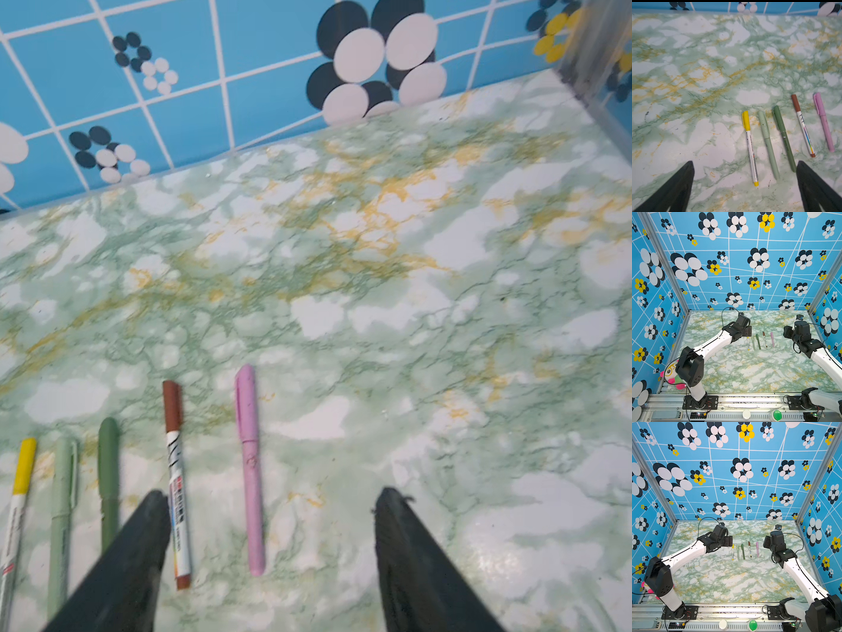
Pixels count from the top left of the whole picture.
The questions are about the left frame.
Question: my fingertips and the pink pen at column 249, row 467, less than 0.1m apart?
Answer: no

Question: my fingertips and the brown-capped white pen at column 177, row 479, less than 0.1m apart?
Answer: no

